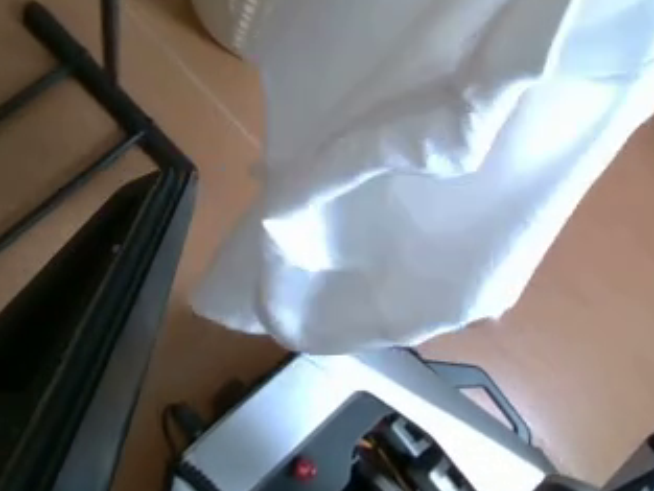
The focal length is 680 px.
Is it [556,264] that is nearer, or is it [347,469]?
[347,469]

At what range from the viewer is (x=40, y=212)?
115.0cm

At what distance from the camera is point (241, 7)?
107.5 cm

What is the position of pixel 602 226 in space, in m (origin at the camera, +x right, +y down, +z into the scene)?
(0.601, -0.042, 1.447)

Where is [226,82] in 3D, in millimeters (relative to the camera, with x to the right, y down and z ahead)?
(-184, -305, 1285)

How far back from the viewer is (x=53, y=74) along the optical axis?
119.0 centimetres

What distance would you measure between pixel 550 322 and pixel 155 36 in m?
0.94

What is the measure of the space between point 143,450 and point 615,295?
3.187 feet

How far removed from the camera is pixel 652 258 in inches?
57.55

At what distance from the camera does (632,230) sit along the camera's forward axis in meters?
1.46

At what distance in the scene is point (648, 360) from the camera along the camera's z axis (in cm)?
140.5

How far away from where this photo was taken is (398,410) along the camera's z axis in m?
1.00

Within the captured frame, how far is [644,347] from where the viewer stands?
4.620 ft

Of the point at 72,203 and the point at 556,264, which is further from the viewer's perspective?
the point at 556,264

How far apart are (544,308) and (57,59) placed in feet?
3.35

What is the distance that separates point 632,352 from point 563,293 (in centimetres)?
19.7

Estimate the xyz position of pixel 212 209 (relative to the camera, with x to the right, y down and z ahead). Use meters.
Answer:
(-0.199, -0.065, 1.229)

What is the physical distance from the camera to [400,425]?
1025 millimetres

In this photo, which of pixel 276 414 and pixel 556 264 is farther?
pixel 556 264

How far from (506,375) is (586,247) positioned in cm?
33.7

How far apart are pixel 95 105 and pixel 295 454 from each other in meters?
0.68
